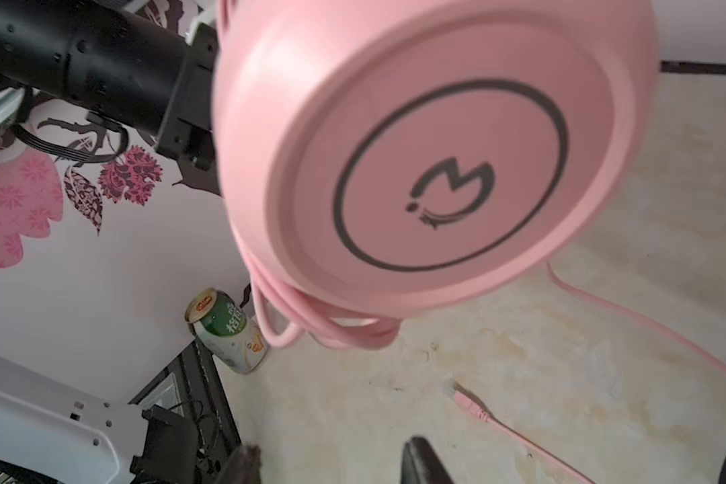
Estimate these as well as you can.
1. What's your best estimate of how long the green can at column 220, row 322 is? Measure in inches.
It comes to about 4.8in.
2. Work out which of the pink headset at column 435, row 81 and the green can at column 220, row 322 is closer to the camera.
It looks like the pink headset is nearer.
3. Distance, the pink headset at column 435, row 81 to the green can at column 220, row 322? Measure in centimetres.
About 55.9cm, straight-line.
